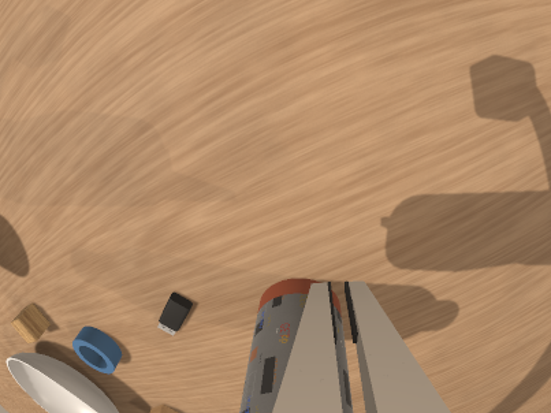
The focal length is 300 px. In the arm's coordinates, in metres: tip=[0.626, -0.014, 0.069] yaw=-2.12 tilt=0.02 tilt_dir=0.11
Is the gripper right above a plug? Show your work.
Plug: pixel (174, 313)
Going straight down, the gripper lands at: (328, 216)
Offset right in the image ≈ -0.107 m
Offset up in the image ≈ -0.071 m
Image right, in the arm's axes = (cos(yaw), sin(yaw)) = (cos(-2.12), sin(-2.12)) = (-0.522, -0.853)
Image up, in the arm's axes = (-sin(yaw), cos(yaw)) = (0.853, -0.522)
Move = offset right × image right + offset up × image up = -0.107 × (-0.522, -0.853) + (-0.071) × (0.853, -0.522) = (-0.005, 0.128) m
Target = tip + move = (0.626, -0.014) + (-0.005, 0.128) = (0.621, 0.114) m
Distance to move = √((-0.005)² + 0.128²) = 0.128 m
Lined up (within 0.02 m)? 0.128 ≥ 0.02, so no
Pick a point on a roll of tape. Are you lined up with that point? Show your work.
Roll of tape: pixel (100, 345)
Going straight down, the gripper lands at: (328, 216)
Offset right in the image ≈ -0.198 m
Offset up in the image ≈ -0.120 m
Image right, in the arm's axes = (cos(yaw), sin(yaw)) = (cos(-2.12), sin(-2.12)) = (-0.522, -0.853)
Image up, in the arm's axes = (-sin(yaw), cos(yaw)) = (0.853, -0.522)
Move = offset right × image right + offset up × image up = -0.198 × (-0.522, -0.853) + (-0.120) × (0.853, -0.522) = (0.001, 0.232) m
Target = tip + move = (0.626, -0.014) + (0.001, 0.232) = (0.627, 0.218) m
Distance to move = √(0.001² + 0.232²) = 0.232 m
Lined up (within 0.02 m)? 0.232 ≥ 0.02, so no
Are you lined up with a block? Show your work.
Block: pixel (30, 323)
Going straight down, the gripper lands at: (328, 216)
Offset right in the image ≈ -0.294 m
Offset up in the image ≈ -0.112 m
Image right, in the arm's axes = (cos(yaw), sin(yaw)) = (cos(-2.12), sin(-2.12)) = (-0.522, -0.853)
Image up, in the arm's axes = (-sin(yaw), cos(yaw)) = (0.853, -0.522)
Move = offset right × image right + offset up × image up = -0.294 × (-0.522, -0.853) + (-0.112) × (0.853, -0.522) = (0.058, 0.309) m
Target = tip + move = (0.626, -0.014) + (0.058, 0.309) = (0.684, 0.295) m
Distance to move = √(0.058² + 0.309²) = 0.314 m
Lined up (within 0.02 m)? 0.314 ≥ 0.02, so no
